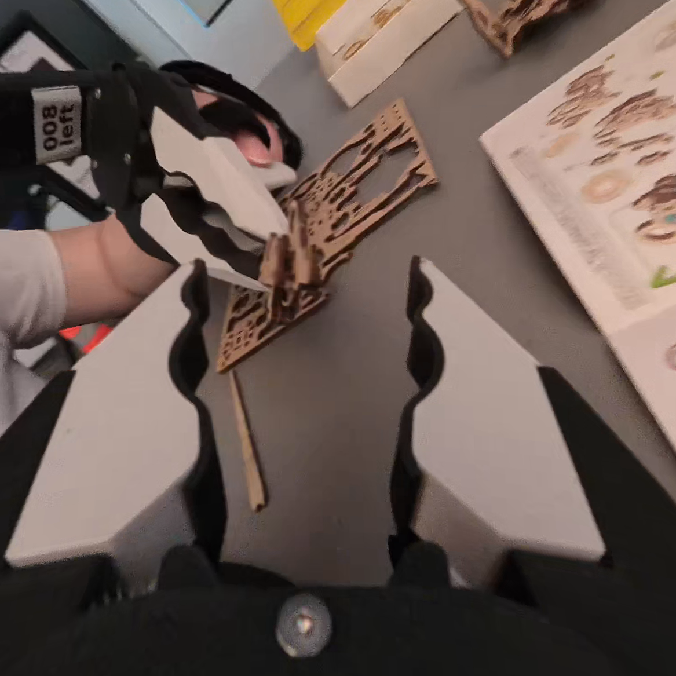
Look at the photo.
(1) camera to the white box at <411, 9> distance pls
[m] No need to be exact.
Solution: 0.35 m
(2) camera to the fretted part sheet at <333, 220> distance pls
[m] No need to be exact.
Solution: 0.31 m
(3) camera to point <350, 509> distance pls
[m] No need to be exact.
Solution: 0.19 m
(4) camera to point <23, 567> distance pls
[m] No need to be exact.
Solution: 0.06 m
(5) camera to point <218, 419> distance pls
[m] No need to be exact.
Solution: 0.29 m
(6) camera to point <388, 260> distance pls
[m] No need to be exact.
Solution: 0.25 m
